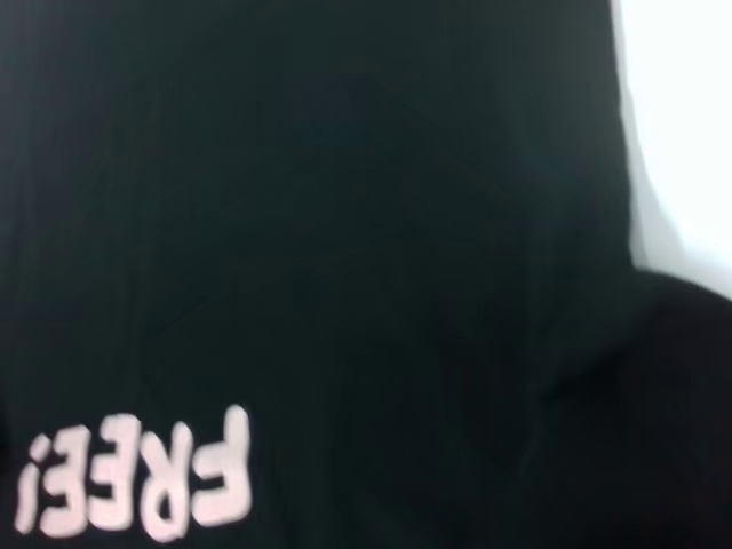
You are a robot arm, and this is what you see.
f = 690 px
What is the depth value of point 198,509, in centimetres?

About 31.5 cm.

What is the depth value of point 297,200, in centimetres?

About 33.4 cm.

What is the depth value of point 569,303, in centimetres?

About 23.8 cm.

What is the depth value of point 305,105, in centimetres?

About 34.9 cm.

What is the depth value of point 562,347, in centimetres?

About 23.5 cm.

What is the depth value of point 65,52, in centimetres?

About 52.5 cm.

